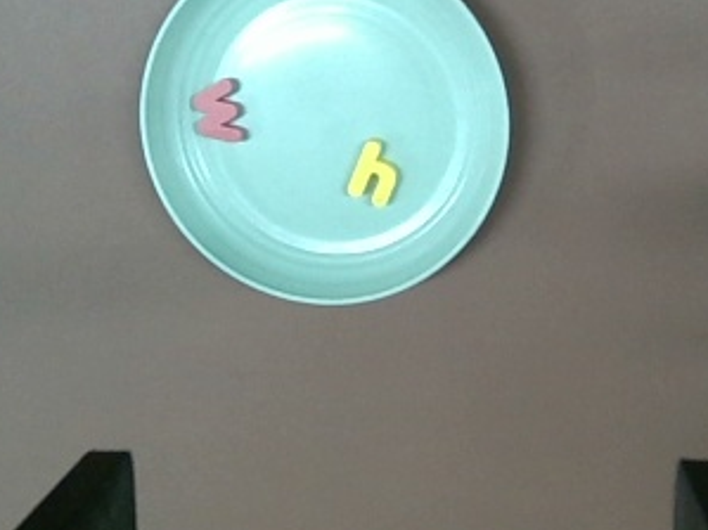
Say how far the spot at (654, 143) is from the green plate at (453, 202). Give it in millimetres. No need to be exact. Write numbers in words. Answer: One hundred fifteen millimetres.
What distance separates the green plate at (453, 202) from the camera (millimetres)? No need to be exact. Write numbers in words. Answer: Five hundred millimetres.
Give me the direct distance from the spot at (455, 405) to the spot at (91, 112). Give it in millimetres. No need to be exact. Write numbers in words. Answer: Two hundred seventy-two millimetres.
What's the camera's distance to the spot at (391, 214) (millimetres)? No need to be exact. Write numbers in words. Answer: Five hundred sixteen millimetres.
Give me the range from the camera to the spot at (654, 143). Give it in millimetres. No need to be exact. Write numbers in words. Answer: Four hundred eighty-five millimetres.
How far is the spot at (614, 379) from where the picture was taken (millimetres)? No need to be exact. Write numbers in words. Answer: Five hundred thirty-one millimetres.
